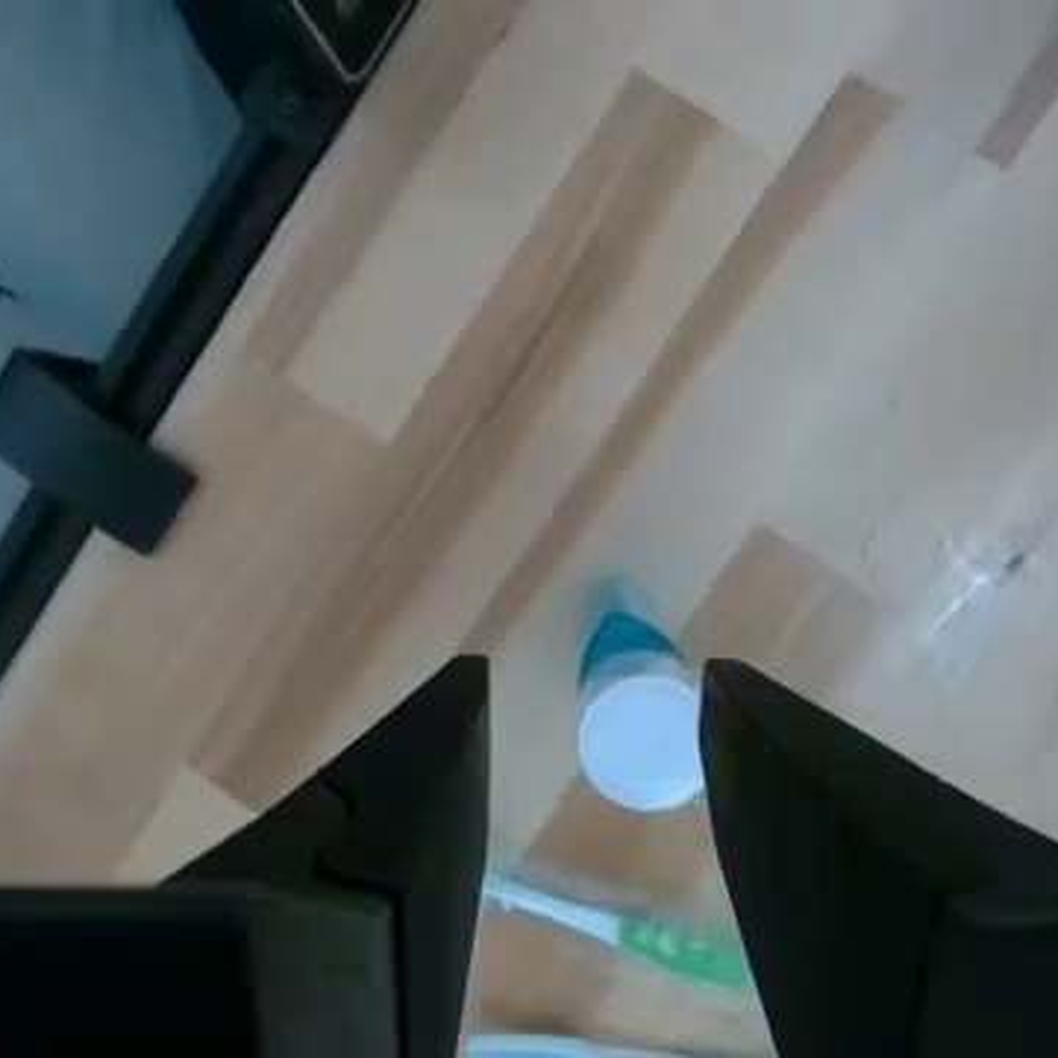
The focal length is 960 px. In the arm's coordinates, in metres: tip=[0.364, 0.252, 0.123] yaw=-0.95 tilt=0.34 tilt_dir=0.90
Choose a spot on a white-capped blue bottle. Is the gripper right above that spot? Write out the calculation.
White-capped blue bottle: pixel (645, 739)
Going straight down, the gripper lands at: (600, 590)
Gap right in the picture ≈ 0.008 m
Gap up in the picture ≈ -0.015 m
Picture right, in the arm's axes = (cos(yaw), sin(yaw)) = (cos(-0.95), sin(-0.95)) = (0.582, -0.813)
Picture up, in the arm's axes = (-sin(yaw), cos(yaw)) = (0.813, 0.582)
Move = gap right × picture right + gap up × picture up = 0.008 × (0.582, -0.813) + (-0.015) × (0.813, 0.582) = (-0.008, -0.015) m
Target = tip + move = (0.364, 0.252) + (-0.008, -0.015) = (0.356, 0.237) m
Distance to move = √((-0.008)² + (-0.015)²) = 0.017 m
Lined up (within 0.02 m)? 0.017 < 0.02, so yes
